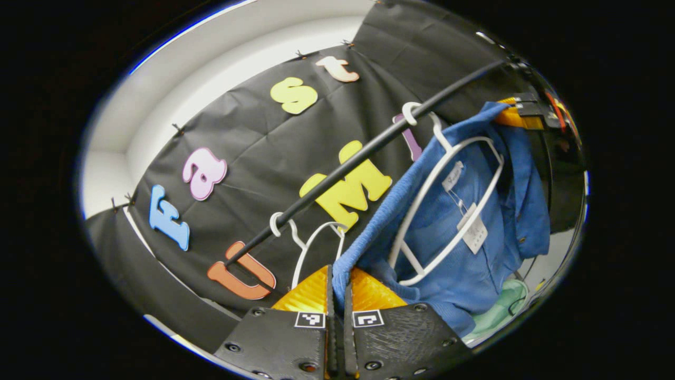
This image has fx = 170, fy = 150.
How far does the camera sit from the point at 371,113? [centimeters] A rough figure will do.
~69 cm
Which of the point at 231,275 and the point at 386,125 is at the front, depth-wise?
The point at 231,275
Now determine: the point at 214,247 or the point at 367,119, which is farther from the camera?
The point at 367,119
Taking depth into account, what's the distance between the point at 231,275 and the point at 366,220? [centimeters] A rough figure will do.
~64 cm
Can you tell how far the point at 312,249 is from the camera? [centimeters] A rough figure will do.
~63 cm
